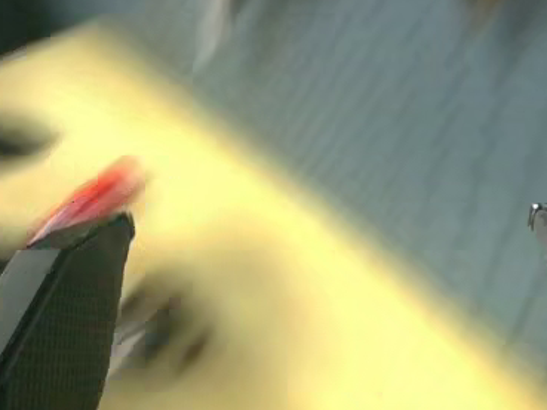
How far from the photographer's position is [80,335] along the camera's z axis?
0.275 feet

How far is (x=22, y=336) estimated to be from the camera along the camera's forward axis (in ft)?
0.223

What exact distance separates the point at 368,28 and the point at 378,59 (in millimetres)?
19

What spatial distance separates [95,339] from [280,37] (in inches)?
12.90

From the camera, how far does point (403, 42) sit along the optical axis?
31.0 centimetres

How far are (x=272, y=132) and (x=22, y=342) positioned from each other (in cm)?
41.4

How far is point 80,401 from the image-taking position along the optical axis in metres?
0.083

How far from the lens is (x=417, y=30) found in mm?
299

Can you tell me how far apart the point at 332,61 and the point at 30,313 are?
1.044ft

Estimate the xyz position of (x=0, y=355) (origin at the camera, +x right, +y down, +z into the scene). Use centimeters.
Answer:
(-3.0, 1.7, 6.5)

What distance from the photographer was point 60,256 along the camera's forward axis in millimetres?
80

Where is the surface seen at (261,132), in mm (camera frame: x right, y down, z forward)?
(-10, -61, 487)

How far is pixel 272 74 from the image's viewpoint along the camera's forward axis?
423 millimetres

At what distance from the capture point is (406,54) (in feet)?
1.032

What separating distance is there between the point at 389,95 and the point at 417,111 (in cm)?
2.0

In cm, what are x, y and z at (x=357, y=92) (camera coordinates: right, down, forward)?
(5.3, -7.1, 36.5)

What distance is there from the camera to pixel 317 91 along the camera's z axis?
395 mm
